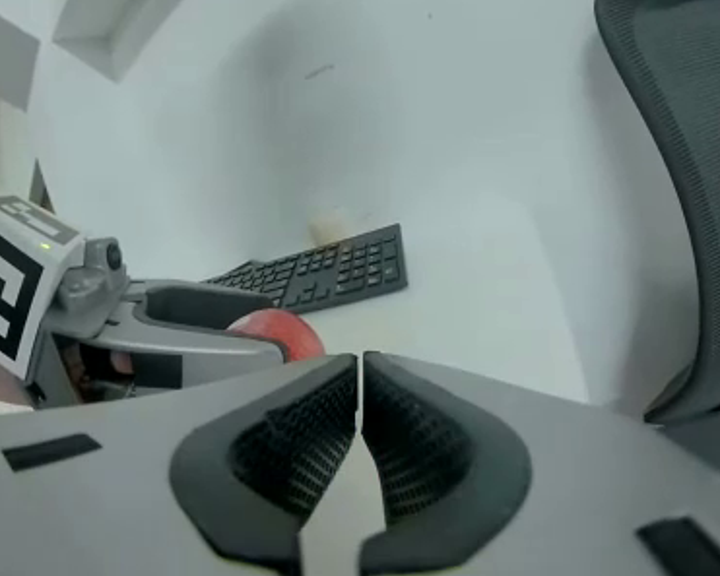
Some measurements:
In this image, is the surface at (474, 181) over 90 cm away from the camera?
no
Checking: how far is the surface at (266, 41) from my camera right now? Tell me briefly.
It's about 35.5 cm away.
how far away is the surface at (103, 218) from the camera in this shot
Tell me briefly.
Looks like 58.8 cm.
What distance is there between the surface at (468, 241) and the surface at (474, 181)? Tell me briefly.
My estimate is 9.2 cm.
